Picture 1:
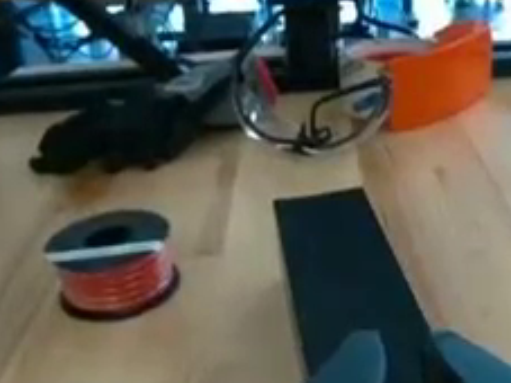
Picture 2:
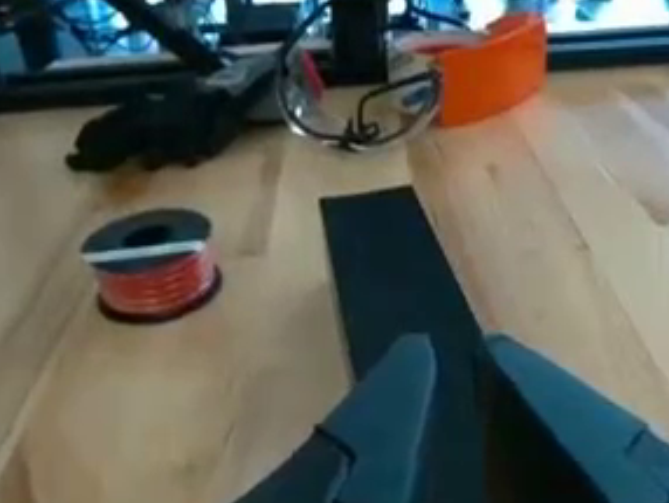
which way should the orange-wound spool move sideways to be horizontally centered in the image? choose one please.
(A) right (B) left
(A)
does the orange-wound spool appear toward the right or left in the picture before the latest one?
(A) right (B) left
(B)
